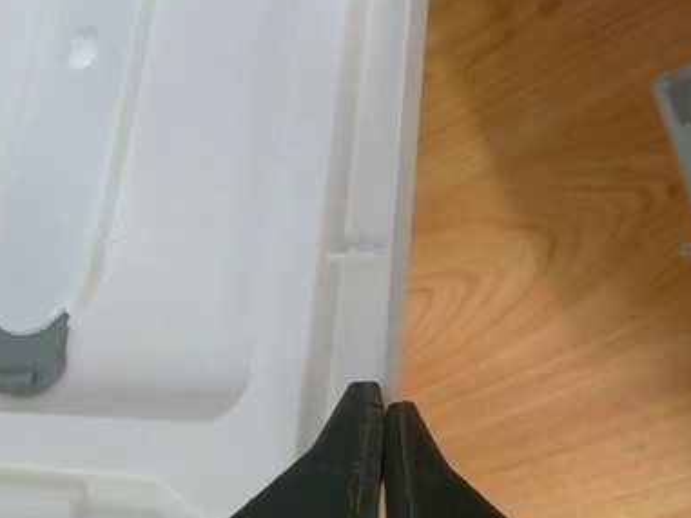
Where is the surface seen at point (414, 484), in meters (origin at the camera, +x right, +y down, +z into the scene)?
(0.008, 0.027, 0.093)

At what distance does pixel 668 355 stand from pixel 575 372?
0.108 feet

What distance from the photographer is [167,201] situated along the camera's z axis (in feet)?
0.619

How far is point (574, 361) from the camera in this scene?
28.3cm

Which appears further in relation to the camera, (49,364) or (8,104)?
(8,104)

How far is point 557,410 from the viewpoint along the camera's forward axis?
28.8 cm

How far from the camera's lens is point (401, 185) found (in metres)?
0.153

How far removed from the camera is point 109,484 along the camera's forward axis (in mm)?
160

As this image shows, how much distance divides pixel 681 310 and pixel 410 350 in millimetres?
100

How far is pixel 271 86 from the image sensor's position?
0.188 m

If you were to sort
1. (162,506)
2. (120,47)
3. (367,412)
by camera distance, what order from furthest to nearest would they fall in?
(120,47)
(162,506)
(367,412)

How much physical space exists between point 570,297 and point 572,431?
5.2cm

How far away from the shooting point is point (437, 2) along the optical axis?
10.84 inches

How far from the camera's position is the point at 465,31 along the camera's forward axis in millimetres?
274

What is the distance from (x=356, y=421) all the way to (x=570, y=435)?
0.192 metres

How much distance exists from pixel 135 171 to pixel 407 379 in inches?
5.94

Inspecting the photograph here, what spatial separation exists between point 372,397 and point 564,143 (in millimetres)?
166

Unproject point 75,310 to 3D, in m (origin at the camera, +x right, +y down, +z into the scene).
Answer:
(-0.063, 0.012, 0.187)

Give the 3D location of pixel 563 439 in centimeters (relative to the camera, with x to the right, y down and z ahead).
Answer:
(8.3, 6.8, 29.0)

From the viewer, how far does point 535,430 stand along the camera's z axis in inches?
11.52

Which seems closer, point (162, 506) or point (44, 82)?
point (162, 506)

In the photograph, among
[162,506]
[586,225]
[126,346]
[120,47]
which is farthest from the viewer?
[586,225]

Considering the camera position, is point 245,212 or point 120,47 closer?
point 245,212
